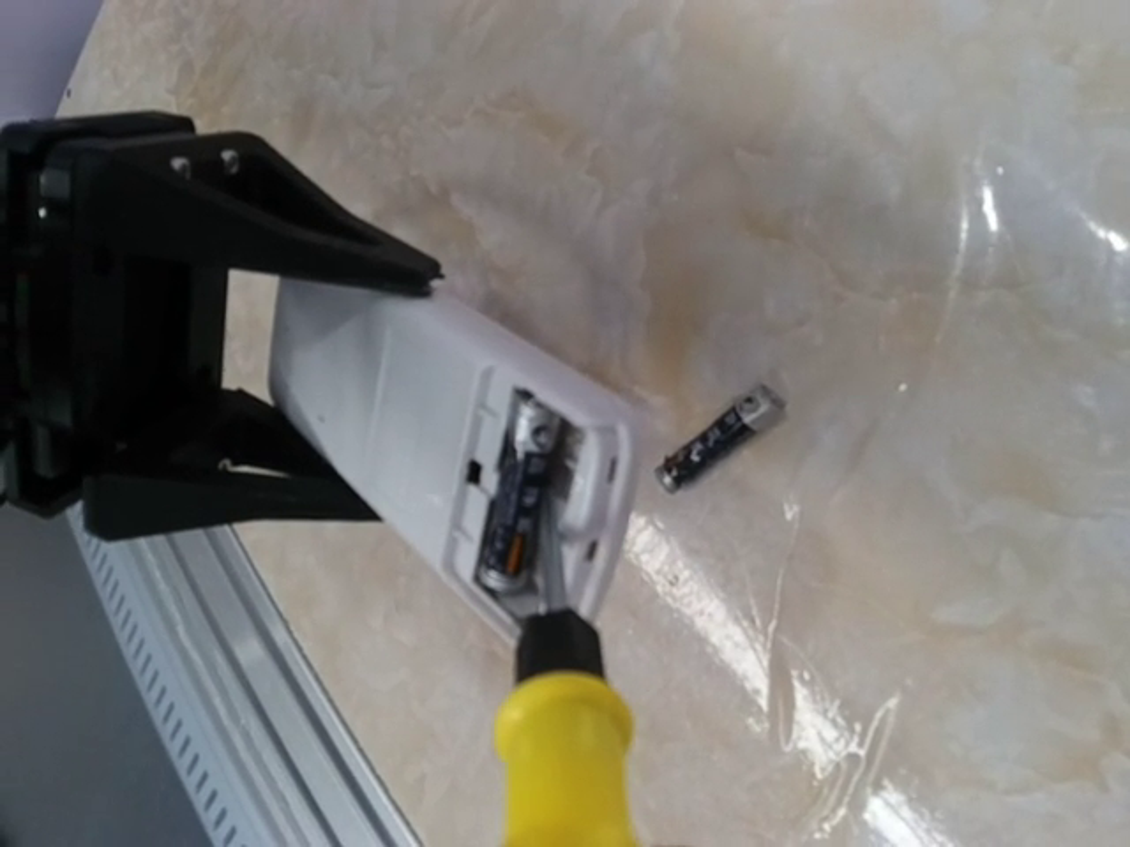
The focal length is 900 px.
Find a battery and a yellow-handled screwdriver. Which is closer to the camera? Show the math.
Battery: at (754, 413), depth: about 24.6 cm
Yellow-handled screwdriver: at (562, 727), depth: about 10.8 cm
Compare the depths: 10.8 < 24.6
Closer to the camera: yellow-handled screwdriver
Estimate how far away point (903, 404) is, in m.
0.229
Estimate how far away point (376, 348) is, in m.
0.203
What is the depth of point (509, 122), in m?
0.322
